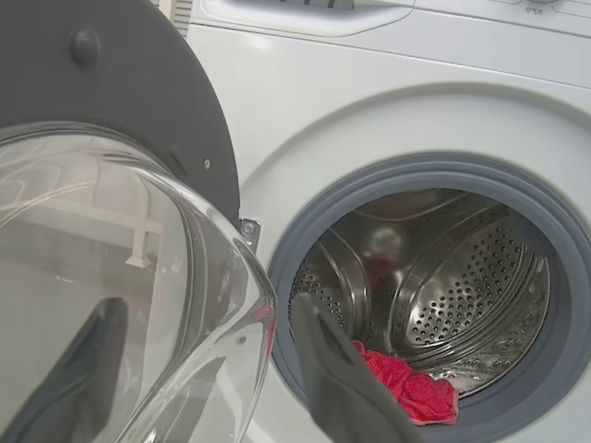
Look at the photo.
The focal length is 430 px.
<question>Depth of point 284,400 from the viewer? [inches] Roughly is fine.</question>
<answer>21 in</answer>
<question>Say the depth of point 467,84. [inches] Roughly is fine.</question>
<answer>17 in</answer>
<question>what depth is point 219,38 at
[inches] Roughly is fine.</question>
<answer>17 in</answer>
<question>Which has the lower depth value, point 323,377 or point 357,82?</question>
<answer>Point 323,377</answer>
